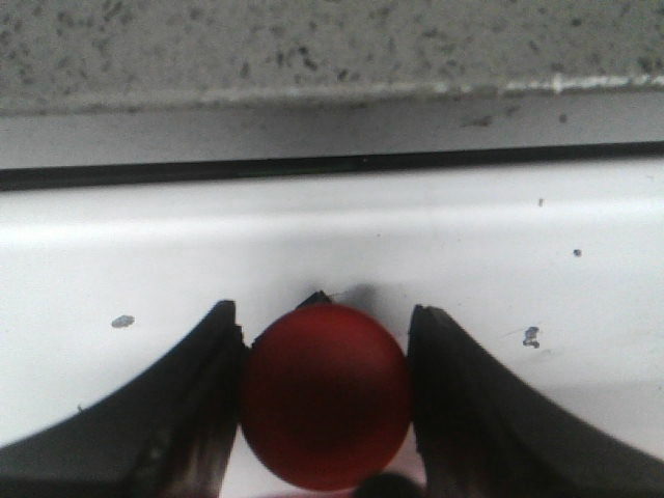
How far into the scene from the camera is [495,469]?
7.4cm

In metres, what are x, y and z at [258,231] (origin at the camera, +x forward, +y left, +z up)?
(0.190, 0.028, -0.002)

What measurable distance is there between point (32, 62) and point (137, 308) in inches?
4.22

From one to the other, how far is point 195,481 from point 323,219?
11.9cm

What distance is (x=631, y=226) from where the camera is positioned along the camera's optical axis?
19.2cm

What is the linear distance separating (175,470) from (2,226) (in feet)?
0.519

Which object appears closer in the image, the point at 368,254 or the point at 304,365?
the point at 304,365

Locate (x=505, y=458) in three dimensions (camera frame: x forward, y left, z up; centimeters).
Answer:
(7.1, -2.4, -3.2)

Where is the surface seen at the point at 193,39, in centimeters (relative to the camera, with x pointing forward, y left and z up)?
(10.0, 2.7, 3.6)

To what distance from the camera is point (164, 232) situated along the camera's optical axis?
0.624 feet

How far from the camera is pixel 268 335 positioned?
0.369 ft

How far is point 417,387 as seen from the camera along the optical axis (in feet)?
0.373

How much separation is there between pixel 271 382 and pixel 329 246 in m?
0.087

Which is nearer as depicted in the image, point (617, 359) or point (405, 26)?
point (405, 26)

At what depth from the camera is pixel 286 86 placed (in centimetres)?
9.9

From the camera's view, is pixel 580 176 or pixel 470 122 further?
pixel 580 176

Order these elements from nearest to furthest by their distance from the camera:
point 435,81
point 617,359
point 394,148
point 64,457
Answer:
1. point 64,457
2. point 435,81
3. point 394,148
4. point 617,359

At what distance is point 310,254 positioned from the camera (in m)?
0.189

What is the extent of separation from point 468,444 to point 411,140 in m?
0.070

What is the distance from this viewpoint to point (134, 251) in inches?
7.44

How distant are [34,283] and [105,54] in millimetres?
121

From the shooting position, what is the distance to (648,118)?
4.64 inches

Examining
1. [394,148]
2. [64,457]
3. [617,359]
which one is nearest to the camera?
[64,457]
